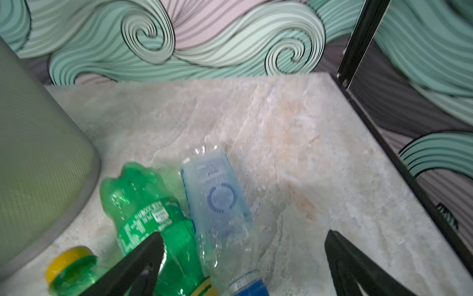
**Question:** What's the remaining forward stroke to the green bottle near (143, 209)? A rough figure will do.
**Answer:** 2 inches.

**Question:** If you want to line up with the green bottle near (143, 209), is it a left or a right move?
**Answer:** Left.

